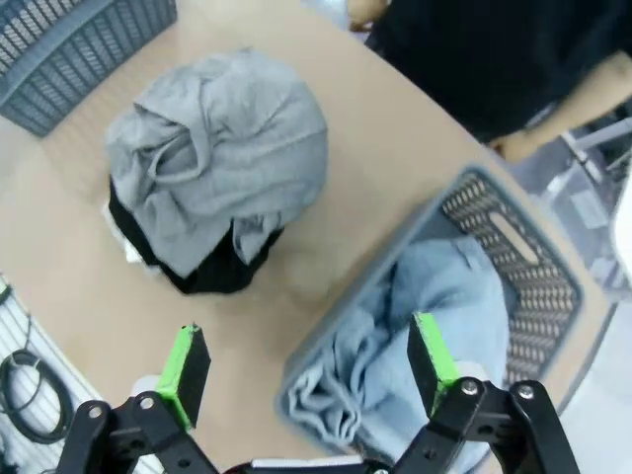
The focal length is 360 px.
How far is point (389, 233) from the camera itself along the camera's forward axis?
44.0 cm

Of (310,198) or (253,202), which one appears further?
(310,198)

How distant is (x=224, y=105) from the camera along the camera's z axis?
301 mm

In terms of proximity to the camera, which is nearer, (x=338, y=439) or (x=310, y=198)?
(x=338, y=439)

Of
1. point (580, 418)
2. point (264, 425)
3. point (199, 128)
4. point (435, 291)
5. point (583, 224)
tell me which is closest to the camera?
point (199, 128)

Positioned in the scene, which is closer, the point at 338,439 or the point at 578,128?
the point at 338,439

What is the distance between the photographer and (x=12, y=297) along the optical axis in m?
0.49

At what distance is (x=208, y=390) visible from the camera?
1.287ft

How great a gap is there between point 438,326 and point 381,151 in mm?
242

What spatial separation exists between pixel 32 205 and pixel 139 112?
24.1 cm

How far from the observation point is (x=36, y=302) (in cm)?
37.2

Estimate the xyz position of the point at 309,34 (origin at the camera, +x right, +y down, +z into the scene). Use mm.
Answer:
(-10, -311, 460)

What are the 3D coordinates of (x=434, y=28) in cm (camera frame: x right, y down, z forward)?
(18.2, -33.9, 46.1)

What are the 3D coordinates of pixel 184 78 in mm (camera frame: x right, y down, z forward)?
(-130, -167, 311)

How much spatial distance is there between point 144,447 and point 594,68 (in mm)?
676

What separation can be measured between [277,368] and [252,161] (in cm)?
23.8

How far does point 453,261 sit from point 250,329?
0.796 ft

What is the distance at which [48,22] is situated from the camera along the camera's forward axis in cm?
39.2

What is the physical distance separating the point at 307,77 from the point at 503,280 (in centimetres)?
38.3

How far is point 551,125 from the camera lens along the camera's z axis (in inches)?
21.65

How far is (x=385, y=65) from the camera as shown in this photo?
469 mm

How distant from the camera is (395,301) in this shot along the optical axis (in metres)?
0.38

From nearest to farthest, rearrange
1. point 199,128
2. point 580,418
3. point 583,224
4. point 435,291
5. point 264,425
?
point 199,128
point 435,291
point 264,425
point 580,418
point 583,224
